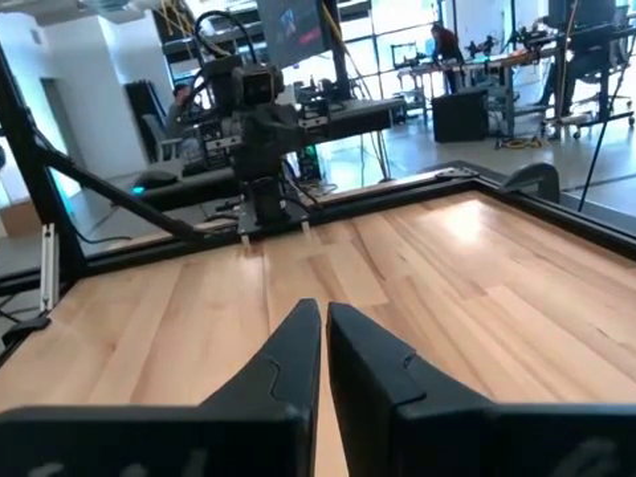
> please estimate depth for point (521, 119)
468.0cm
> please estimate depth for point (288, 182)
76.3cm
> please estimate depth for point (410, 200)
77.4cm
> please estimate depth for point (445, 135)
481.6cm
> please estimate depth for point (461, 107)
468.0cm
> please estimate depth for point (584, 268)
47.4cm
